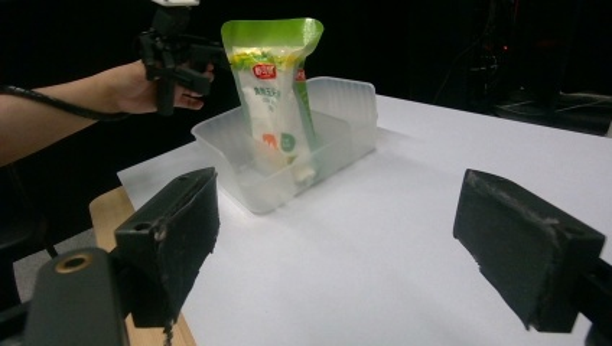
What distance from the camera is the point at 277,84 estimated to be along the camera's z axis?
1.217 feet

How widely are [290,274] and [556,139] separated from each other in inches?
15.03

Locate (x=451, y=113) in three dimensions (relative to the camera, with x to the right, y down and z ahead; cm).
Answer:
(24.4, -10.0, 52.4)

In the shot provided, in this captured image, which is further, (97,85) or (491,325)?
(97,85)

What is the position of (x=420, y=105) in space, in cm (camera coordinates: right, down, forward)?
(20.9, -12.1, 56.9)

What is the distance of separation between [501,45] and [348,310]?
6.716 feet

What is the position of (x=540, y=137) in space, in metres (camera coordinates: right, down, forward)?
(0.313, -0.047, 0.414)

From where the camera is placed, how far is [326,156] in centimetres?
40.3

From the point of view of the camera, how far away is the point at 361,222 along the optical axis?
1.117 feet

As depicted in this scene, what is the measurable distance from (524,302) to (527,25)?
7.475 ft

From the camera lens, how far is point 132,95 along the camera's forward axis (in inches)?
17.36

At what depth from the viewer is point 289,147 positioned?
0.383 metres

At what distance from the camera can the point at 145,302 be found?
0.219 feet

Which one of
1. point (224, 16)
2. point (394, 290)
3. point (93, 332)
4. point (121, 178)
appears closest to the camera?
point (93, 332)

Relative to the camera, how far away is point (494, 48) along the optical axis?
68.95 inches

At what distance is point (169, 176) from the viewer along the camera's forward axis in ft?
1.702

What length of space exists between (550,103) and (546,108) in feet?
0.278

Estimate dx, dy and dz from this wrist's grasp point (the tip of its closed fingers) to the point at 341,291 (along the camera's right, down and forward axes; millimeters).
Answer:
(22, 97, 159)

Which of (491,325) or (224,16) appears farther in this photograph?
(224,16)

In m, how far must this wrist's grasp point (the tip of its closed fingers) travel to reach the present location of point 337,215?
0.250

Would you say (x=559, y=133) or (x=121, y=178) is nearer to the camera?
(x=559, y=133)

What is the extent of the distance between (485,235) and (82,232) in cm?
161.5

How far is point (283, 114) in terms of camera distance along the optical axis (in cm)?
37.2

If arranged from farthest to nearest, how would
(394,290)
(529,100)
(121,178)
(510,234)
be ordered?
(529,100)
(121,178)
(394,290)
(510,234)

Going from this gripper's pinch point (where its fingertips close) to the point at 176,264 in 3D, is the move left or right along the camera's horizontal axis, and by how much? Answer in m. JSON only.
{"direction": "left", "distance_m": 0.038}

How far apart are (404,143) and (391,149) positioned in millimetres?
24

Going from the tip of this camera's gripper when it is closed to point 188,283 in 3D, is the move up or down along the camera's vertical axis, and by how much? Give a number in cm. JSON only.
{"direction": "down", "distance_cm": 2.0}
